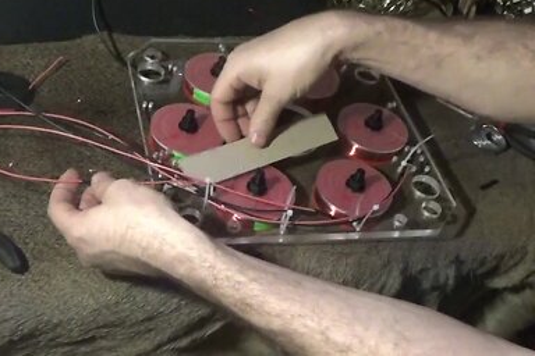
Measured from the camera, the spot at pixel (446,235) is one thousand seventy-two millimetres away.
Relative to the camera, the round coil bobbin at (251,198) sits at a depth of one thousand twenty-four millimetres.
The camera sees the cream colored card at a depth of one thousand fifty-three millimetres.
